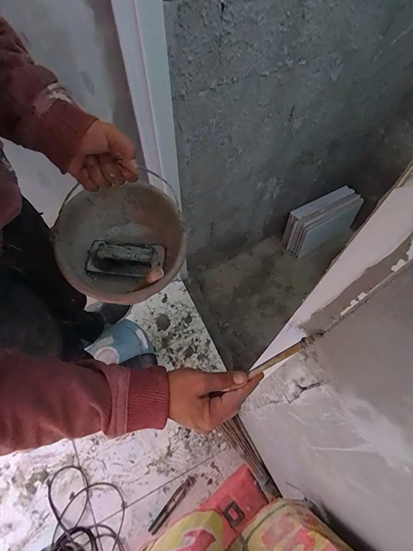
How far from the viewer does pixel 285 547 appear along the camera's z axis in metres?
0.461

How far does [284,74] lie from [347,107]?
1.484 feet

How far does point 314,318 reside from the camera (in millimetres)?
318

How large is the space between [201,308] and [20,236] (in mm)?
1150

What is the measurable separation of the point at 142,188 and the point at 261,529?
2.177 ft

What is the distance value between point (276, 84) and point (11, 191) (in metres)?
0.853

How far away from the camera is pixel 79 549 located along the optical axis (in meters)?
1.070

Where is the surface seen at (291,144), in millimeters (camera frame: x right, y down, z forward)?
(336, -517, 1174)

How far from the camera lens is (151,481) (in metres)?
1.173

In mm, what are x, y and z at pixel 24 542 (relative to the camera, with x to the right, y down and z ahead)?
(-657, 964, 1076)

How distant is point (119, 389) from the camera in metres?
0.307

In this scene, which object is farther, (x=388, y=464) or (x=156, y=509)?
(x=156, y=509)

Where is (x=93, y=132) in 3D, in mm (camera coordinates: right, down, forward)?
(-132, -167, 349)

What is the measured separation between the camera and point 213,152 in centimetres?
99.8

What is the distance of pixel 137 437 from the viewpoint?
4.073ft

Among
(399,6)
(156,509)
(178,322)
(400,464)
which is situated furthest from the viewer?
(178,322)

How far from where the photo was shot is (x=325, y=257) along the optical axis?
5.595 ft

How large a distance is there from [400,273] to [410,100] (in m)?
1.433

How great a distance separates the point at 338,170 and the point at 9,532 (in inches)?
81.94

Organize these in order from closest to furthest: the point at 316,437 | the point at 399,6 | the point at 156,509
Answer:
the point at 316,437
the point at 399,6
the point at 156,509

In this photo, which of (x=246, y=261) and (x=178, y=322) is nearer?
(x=178, y=322)

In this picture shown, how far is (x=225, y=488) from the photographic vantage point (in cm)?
102.5
